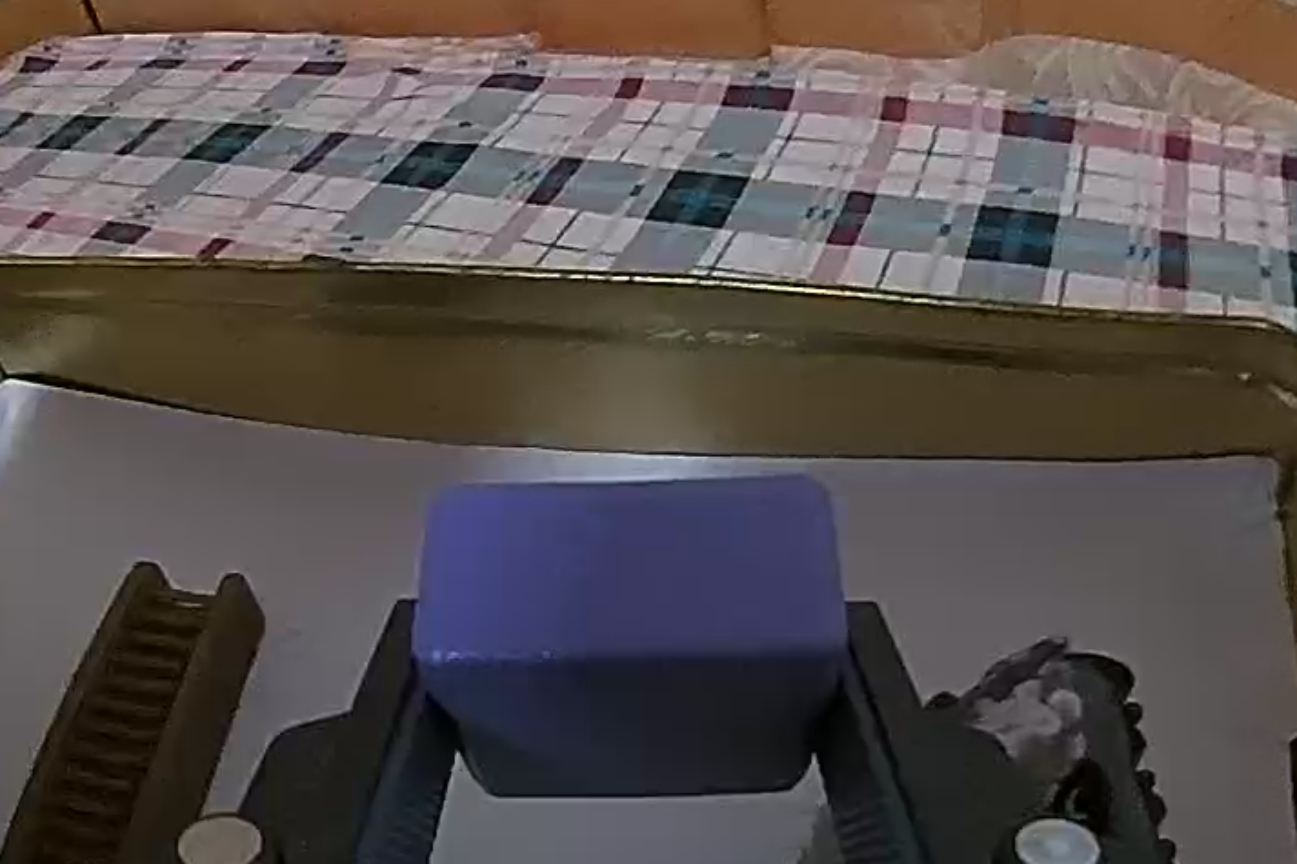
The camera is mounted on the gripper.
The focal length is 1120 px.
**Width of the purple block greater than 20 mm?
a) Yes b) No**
a

